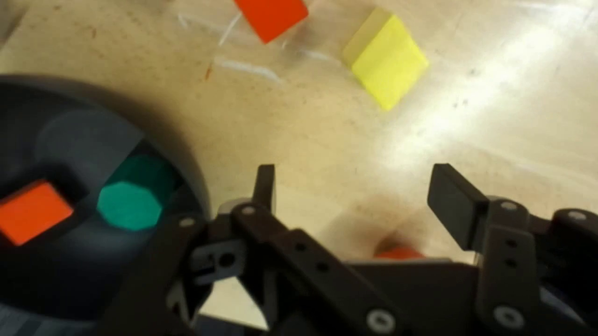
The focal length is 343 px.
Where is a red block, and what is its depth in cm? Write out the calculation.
Location: (35, 212)
Edges: (18, 191), (43, 232)
Apparent size = sqrt((43 - 18)^2 + (232 - 191)^2) = 48 px
Physical size: about 3.1 cm
Distance from the camera = focal length * physical size / apparent size = 343 * 3.1 / 48 = 22.2 cm
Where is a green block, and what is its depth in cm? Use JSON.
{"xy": [133, 202], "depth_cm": 21.1}
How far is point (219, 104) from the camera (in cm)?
22.4
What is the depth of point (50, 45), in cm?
20.3
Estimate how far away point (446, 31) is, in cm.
20.4
